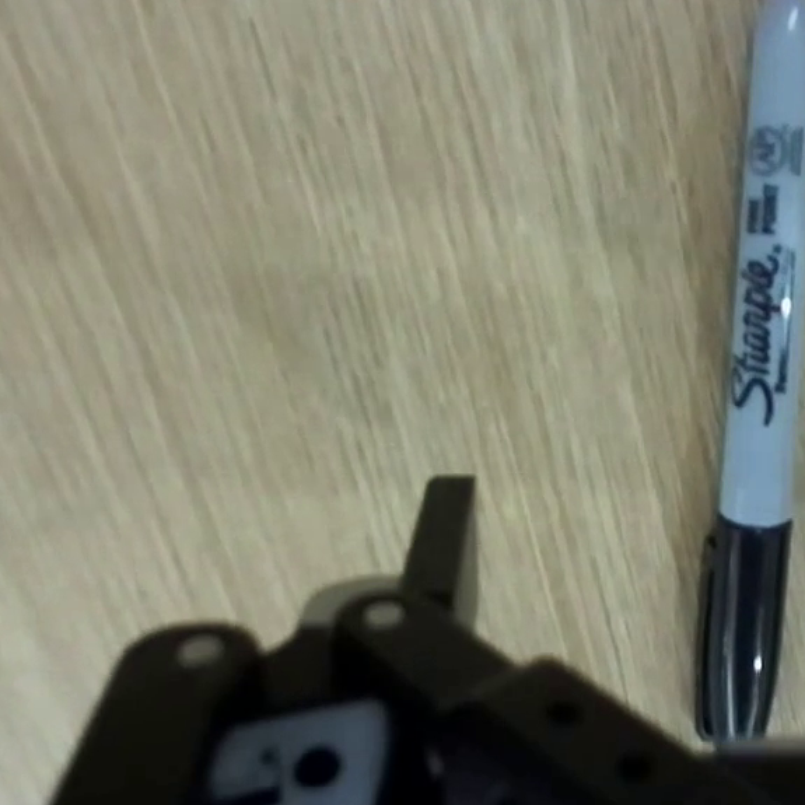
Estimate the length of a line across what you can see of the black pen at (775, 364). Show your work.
True span ≈ 1.2 cm
Opposite edges: (730, 360), (801, 367)
Span in pixels = √((801 − 730)² + (367 − 360)²) = 71 px
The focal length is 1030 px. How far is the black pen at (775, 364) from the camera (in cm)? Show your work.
Depth = focal length × true span / span in pixels = 1030 × 1.2 / 71 = 17.4 cm
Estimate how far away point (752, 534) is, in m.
0.179
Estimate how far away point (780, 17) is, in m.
0.159
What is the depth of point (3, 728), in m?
0.202
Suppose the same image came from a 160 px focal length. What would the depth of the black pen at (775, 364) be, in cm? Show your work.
Depth = focal length × true span / span in pixels = 160 × 1.2 / 71 = 2.7 cm
